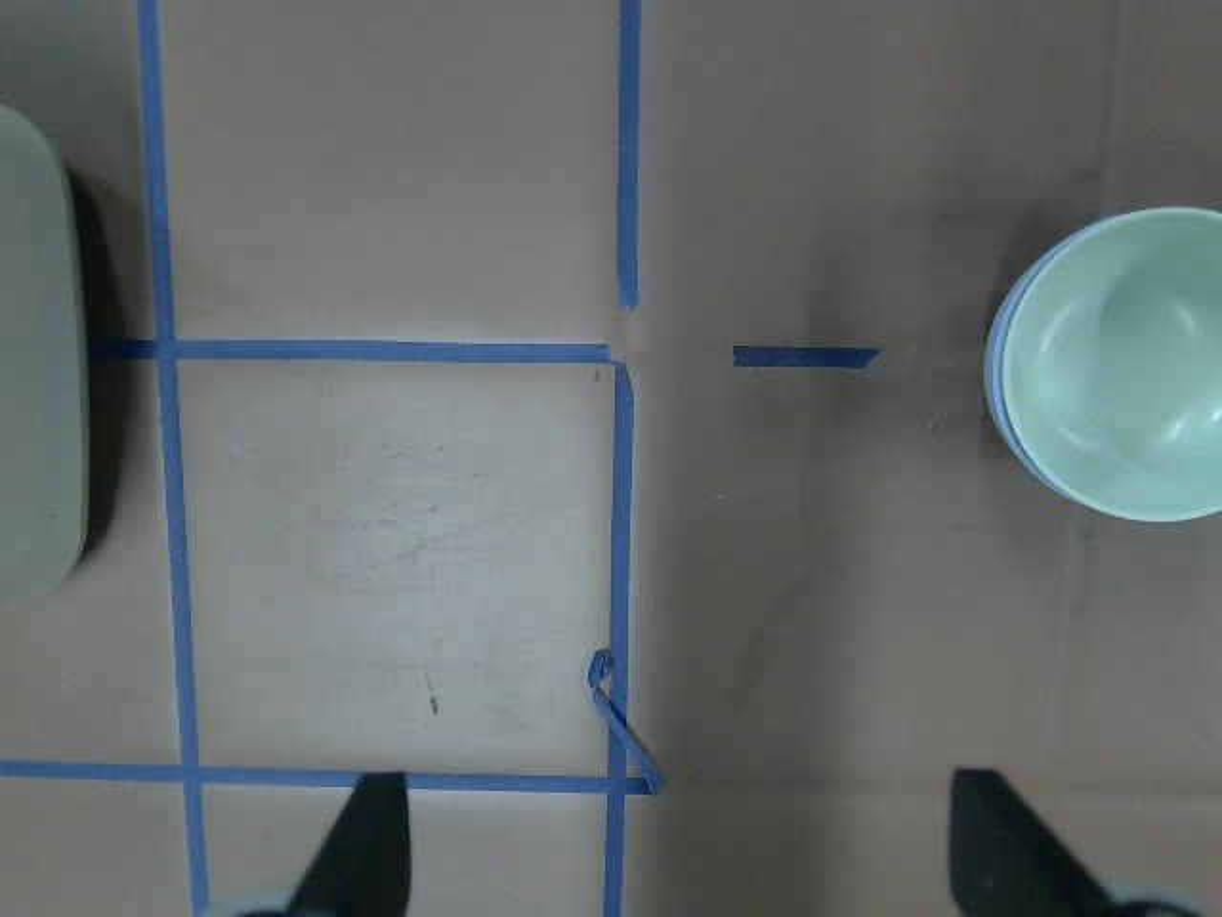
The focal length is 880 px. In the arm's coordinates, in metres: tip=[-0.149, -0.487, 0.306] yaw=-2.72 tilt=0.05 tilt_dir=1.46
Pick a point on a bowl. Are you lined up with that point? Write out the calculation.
Bowl: at (1104, 339)
Going straight down, the gripper lands at: (655, 482)
Gap right in the picture ≈ 0.226 m
Gap up in the picture ≈ 0.072 m
Picture right, in the arm's axes = (cos(yaw), sin(yaw)) = (cos(-2.72), sin(-2.72)) = (-0.912, -0.409)
Picture up, in the arm's axes = (-sin(yaw), cos(yaw)) = (0.409, -0.912)
Move = gap right × picture right + gap up × picture up = 0.226 × (-0.912, -0.409) + 0.072 × (0.409, -0.912) = (-0.177, -0.158) m
Target = tip + move = (-0.149, -0.487) + (-0.177, -0.158) = (-0.326, -0.645) m
Length of the move = √((-0.177)² + (-0.158)²) = 0.237 m
Lined up (within 0.02 m)? 0.237 ≥ 0.02, so no
